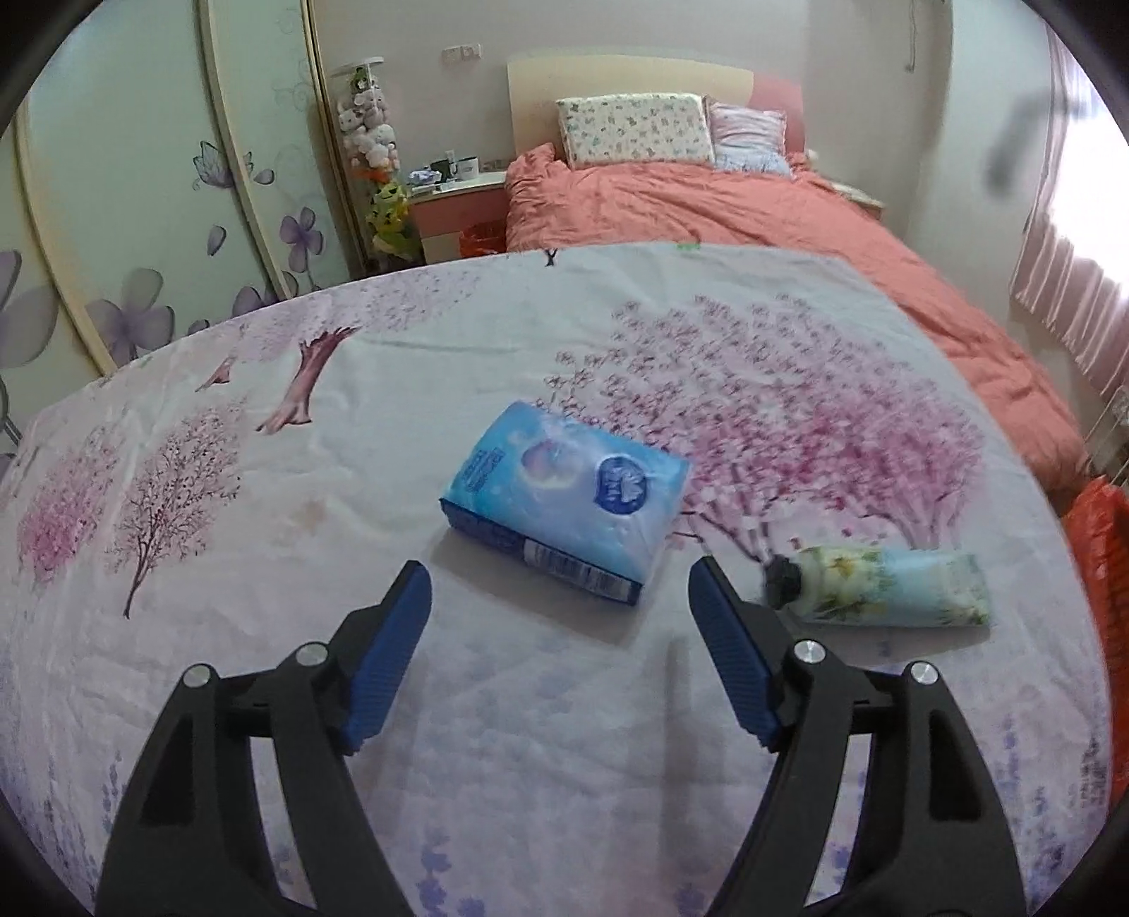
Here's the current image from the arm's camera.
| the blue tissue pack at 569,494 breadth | 72 millimetres |
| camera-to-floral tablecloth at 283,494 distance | 167 millimetres |
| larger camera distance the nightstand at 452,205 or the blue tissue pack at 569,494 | The nightstand |
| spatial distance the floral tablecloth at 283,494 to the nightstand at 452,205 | 1772 millimetres |
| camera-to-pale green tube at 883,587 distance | 106 millimetres |
